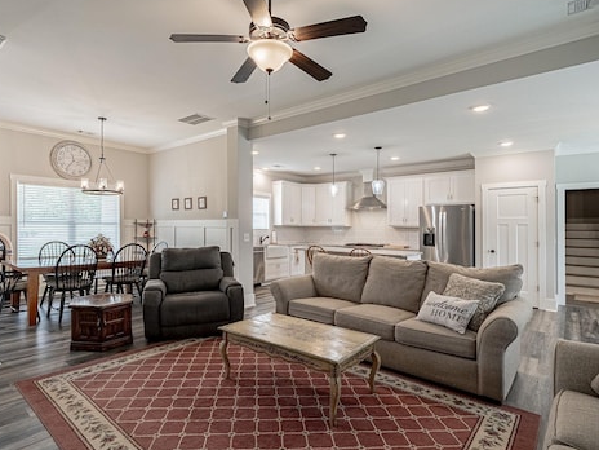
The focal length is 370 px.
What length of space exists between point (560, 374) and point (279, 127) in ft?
13.6

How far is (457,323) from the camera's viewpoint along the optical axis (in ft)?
9.93

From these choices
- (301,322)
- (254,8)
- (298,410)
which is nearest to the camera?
(254,8)

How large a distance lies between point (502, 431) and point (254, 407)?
61.8 inches

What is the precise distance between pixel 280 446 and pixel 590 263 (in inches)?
313

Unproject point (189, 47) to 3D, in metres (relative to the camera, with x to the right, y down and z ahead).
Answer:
(-0.99, -1.59, 3.16)

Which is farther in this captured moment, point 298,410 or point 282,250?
point 282,250

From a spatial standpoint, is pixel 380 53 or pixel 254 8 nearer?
pixel 254 8

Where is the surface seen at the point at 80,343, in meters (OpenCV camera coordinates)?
(-2.18, 1.17, 3.50)

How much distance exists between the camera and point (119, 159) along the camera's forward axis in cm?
695

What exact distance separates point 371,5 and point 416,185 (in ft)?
18.0

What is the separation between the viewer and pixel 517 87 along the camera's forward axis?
3535mm

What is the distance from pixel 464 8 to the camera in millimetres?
2743

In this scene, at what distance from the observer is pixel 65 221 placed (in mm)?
6183

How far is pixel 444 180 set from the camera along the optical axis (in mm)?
7425

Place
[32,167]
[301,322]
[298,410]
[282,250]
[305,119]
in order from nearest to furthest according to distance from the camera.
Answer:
[298,410]
[301,322]
[305,119]
[32,167]
[282,250]

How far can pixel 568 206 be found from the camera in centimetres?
857

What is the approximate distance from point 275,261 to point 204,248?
355 centimetres

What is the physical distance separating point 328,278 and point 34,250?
5.00m

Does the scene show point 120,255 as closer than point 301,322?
No

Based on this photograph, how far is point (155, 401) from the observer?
8.46 feet

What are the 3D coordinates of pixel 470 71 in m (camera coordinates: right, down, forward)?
(1.60, -1.45, 3.57)

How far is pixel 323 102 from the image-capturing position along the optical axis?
4.61 m
